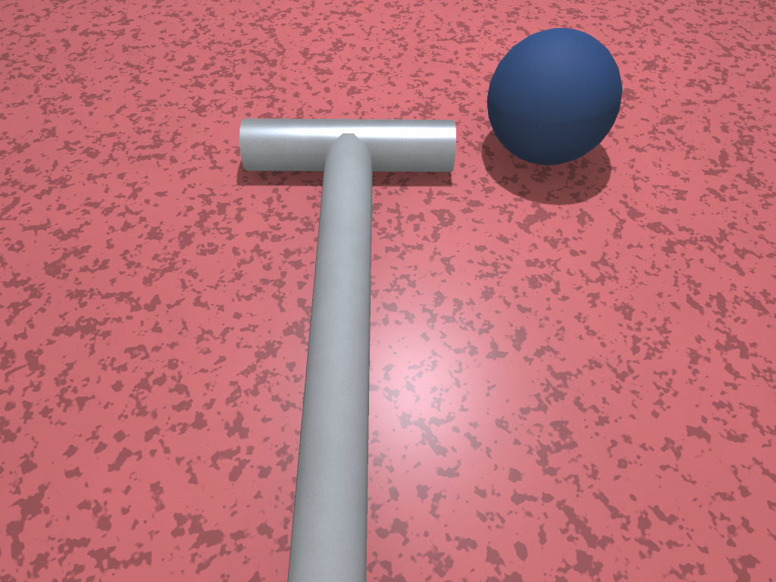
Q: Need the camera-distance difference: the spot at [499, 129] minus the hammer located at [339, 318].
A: approximately 6.6 cm
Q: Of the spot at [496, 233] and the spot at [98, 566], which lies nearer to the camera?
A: the spot at [98, 566]
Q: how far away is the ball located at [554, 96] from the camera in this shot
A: approximately 26.0 cm
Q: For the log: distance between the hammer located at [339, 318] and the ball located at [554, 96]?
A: approximately 14.5 cm
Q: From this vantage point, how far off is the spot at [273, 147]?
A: approximately 28.5 cm
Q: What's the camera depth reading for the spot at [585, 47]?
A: approximately 26.1 cm
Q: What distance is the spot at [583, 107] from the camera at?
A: approximately 26.1 cm
